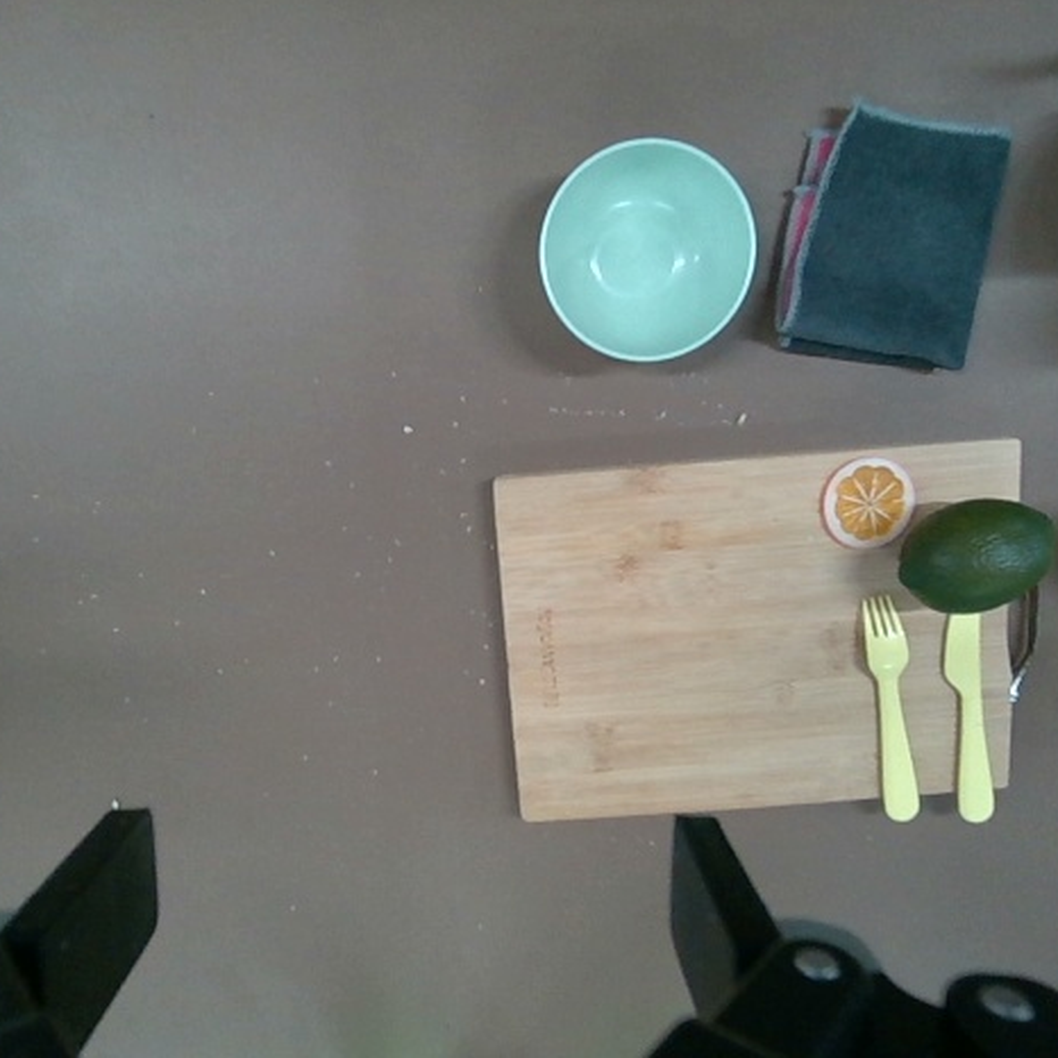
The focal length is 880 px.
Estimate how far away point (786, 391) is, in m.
0.55
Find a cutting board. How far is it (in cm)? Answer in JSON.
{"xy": [684, 632], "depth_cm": 56.5}
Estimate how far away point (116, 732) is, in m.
0.61
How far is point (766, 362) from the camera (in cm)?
54.5
